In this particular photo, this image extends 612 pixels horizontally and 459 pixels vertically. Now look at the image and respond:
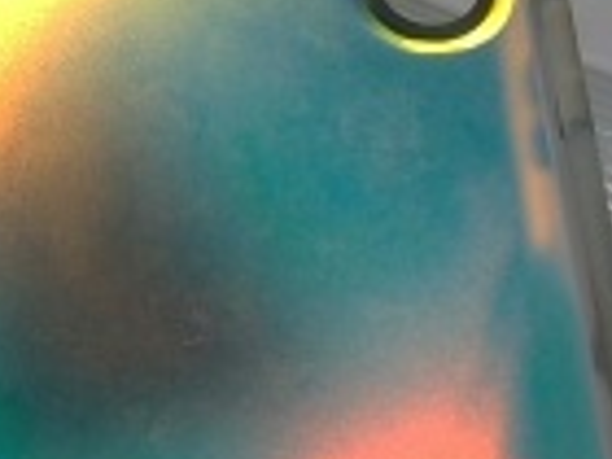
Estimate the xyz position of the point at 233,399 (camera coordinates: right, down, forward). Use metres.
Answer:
(-0.007, 0.015, 0.083)

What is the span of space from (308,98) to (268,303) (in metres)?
0.022

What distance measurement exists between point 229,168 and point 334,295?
16 millimetres

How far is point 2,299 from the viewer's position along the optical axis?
8.3 centimetres

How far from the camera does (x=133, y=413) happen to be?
8.1cm

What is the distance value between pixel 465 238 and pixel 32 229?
40 millimetres

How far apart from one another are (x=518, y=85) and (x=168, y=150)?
0.035 m

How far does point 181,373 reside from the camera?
8.3 centimetres

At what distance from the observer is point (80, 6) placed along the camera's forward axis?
0.096 metres

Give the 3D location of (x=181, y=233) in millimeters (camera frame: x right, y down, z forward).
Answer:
(-12, 0, 88)

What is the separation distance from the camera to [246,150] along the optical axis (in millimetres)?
93

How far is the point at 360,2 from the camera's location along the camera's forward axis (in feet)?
0.330

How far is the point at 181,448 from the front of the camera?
0.080 m

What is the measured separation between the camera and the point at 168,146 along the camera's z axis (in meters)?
0.092

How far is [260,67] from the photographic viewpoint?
0.096 meters

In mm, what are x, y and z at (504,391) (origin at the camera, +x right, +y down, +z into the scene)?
(17, 14, 86)
